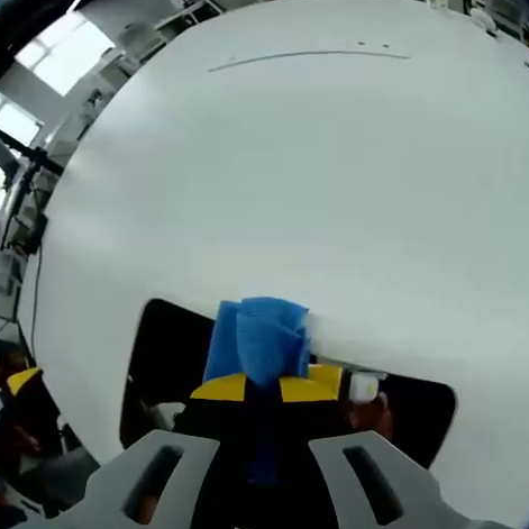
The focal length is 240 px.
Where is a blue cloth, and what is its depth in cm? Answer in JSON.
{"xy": [258, 339], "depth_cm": 10.6}
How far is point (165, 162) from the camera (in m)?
0.234
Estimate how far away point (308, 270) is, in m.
0.143
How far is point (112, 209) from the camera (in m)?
0.254
